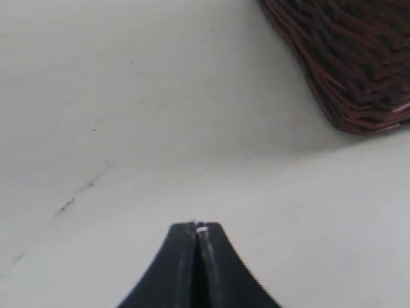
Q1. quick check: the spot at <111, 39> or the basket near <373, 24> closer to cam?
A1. The basket near <373, 24>.

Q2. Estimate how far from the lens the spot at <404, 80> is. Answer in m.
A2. 0.32 metres.

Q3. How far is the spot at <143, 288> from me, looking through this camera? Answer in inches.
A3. 3 inches.

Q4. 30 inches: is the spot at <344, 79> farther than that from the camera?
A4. Nope.

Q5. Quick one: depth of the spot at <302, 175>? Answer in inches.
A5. 14 inches.

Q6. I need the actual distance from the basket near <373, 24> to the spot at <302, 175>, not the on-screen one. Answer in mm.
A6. 122 millimetres.

